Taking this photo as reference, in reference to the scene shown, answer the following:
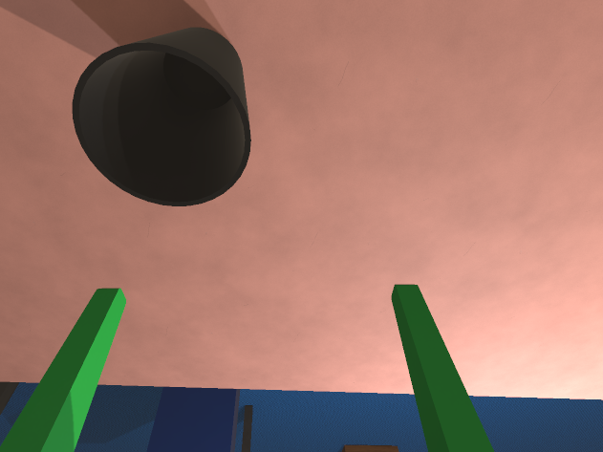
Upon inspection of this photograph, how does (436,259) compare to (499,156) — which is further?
(436,259)

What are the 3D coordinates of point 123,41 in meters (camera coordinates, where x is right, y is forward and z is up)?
(-0.120, 0.239, 0.124)

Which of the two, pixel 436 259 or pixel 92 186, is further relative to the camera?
pixel 436 259

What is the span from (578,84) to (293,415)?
85.88 inches

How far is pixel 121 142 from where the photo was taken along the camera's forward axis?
19.7 centimetres

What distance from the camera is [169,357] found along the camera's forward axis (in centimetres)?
47.0

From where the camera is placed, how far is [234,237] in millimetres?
350

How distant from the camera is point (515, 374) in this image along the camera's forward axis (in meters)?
0.53

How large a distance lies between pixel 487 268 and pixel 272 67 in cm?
29.8

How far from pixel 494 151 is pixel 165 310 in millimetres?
365

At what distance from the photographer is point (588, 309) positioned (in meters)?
0.44

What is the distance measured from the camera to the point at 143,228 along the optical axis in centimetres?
33.8

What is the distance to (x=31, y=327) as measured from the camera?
0.42m

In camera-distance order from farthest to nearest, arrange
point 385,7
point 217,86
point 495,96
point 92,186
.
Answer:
point 92,186, point 495,96, point 217,86, point 385,7

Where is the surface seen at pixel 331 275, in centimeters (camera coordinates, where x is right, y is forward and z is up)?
(3.0, 38.8, -5.2)

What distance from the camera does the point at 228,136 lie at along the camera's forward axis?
225mm

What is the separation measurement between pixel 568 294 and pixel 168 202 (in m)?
0.44
